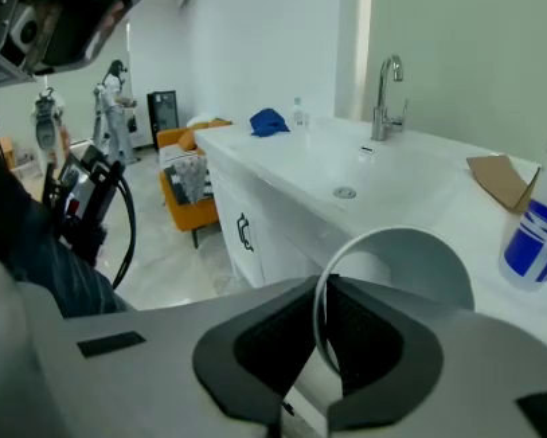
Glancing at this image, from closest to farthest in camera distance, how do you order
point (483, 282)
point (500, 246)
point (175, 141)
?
point (483, 282) < point (500, 246) < point (175, 141)

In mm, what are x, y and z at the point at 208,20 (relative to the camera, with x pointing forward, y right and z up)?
(1637, -891, 2139)

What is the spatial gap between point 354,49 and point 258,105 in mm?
790

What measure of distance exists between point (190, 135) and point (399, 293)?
2.41 m

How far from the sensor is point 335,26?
1.754 feet

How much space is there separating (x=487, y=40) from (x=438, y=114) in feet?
1.04

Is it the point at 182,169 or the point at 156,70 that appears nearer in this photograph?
the point at 182,169

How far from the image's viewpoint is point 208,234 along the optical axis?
152.4 cm

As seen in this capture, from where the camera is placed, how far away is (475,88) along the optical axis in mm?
345

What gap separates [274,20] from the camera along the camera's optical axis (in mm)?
809

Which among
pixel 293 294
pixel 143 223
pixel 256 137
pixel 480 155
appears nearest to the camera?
pixel 293 294

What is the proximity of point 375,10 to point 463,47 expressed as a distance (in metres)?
0.43

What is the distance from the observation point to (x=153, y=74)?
3030 millimetres

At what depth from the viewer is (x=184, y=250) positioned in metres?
1.42

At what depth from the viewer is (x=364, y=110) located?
2.518ft

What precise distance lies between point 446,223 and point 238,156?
412 mm

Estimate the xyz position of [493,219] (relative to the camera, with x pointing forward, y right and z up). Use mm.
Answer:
(193, 327, -20)

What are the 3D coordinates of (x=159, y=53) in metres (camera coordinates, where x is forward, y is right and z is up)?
(2.863, -2.323, 2.852)

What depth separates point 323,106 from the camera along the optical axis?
77.1cm

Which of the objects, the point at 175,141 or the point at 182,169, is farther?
the point at 175,141

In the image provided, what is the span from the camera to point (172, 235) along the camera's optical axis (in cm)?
154.6

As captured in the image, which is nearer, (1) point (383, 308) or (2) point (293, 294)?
(1) point (383, 308)

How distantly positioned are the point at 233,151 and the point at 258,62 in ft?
3.43
